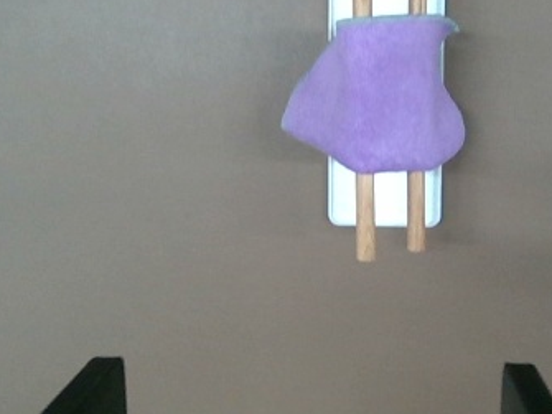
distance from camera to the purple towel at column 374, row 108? Its depth is about 46.5 centimeters.
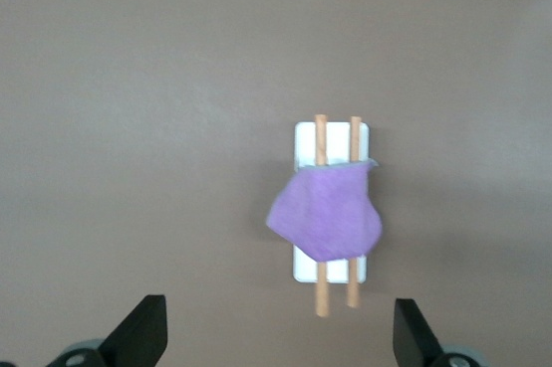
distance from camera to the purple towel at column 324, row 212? Its depth is about 44.6 centimeters.
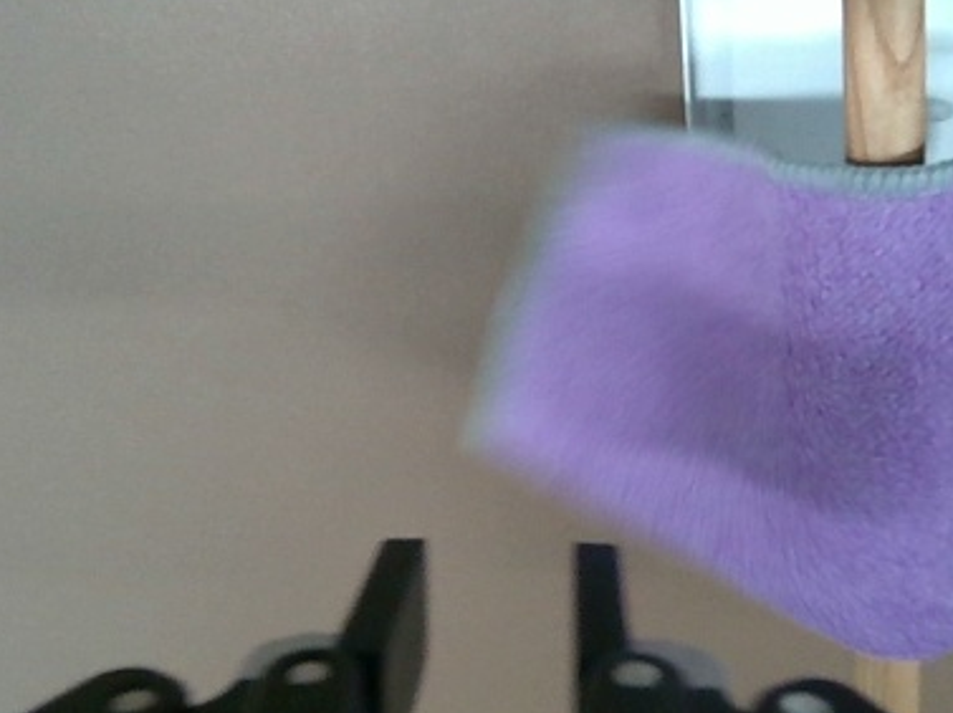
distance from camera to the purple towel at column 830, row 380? Its depth is about 19.3 centimeters.
